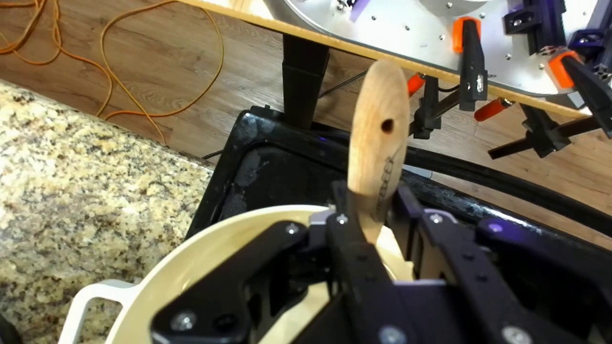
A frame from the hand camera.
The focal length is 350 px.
| sensor-to-spatula near (x=377, y=143) distance | 145 mm |
| dist the spot at (x=352, y=25) to the spot at (x=62, y=318) | 446 mm |
| the spatula near (x=377, y=143) to the spot at (x=534, y=106) dist | 376 mm |
| the spot at (x=145, y=134) to the spot at (x=493, y=70) straight line | 1166 mm |
| farther of the spot at (x=386, y=89) and the spot at (x=534, y=106) | the spot at (x=534, y=106) |
